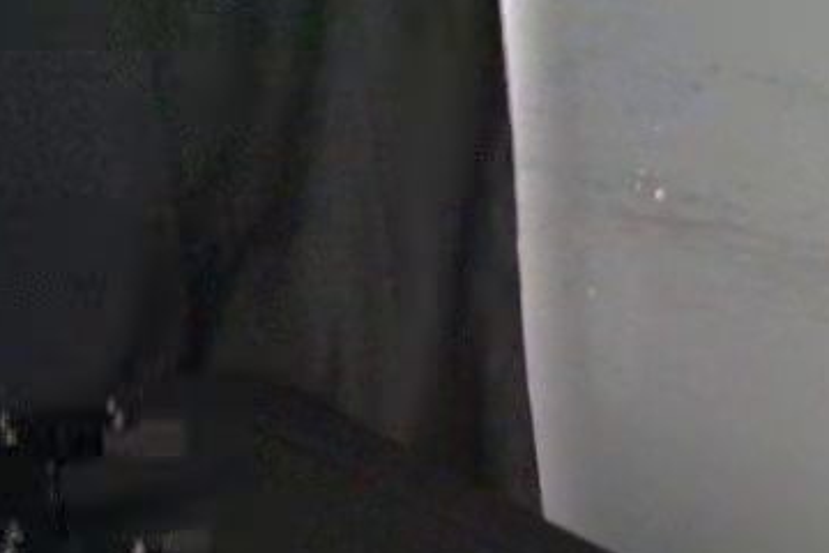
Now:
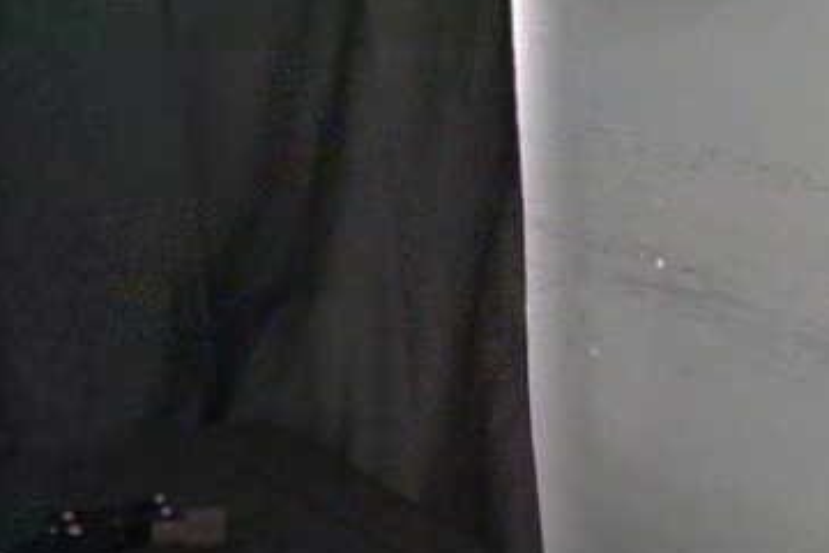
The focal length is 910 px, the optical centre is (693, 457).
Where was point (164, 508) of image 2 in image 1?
[116, 417]
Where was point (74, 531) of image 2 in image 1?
[10, 440]
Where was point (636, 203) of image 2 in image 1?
[633, 131]
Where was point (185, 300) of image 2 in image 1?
[154, 240]
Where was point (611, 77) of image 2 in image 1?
out of view
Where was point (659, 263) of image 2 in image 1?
[658, 195]
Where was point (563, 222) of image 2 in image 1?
[555, 158]
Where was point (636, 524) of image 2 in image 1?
[640, 476]
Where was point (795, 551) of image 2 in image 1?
[809, 495]
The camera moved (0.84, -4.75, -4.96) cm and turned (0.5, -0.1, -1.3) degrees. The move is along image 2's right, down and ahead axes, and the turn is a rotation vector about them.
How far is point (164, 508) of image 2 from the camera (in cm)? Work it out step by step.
Match in image 1: (116, 417)
Lens distortion: small
With the camera's turn undone = (116, 417) rotated by (-0.5, 0.1, 1.3) degrees = (119, 412)
Shift in y = 412 − 508 = -96 px
Pixels from centre = 412 − 457 = -45 px
Depth = (focal length × move down − pixels from centre × move ahead) / shift = (910 × (-4.75) − (-45) × (-4.96)) / (-96) = (-4322.5 − 223.2) / (-96) = -4545.7 / (-96) = 47.4 cm
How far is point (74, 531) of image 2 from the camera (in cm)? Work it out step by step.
Match in image 1: (10, 440)
Lens distortion: too large to triangulate
Estimated depth ≈ 43.7 cm
